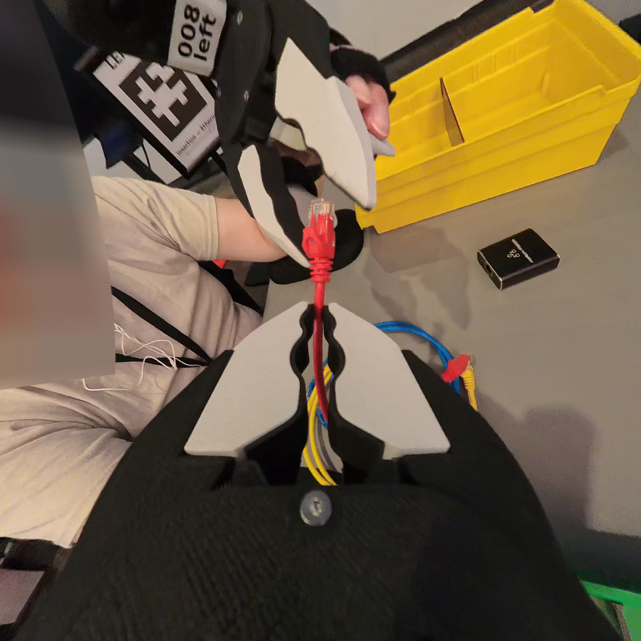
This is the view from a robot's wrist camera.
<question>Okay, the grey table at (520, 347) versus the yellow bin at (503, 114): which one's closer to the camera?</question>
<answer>the grey table</answer>
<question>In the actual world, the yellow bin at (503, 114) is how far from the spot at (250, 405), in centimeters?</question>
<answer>about 57.2 centimetres</answer>
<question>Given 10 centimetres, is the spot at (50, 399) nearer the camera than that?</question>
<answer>no</answer>
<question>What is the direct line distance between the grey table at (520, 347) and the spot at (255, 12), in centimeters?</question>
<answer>about 33.0 centimetres</answer>
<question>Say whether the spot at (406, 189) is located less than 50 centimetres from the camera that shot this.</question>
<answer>yes</answer>
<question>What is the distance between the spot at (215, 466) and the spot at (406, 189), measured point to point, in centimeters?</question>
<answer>about 37.8 centimetres</answer>
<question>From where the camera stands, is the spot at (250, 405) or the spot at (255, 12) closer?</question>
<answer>the spot at (250, 405)</answer>
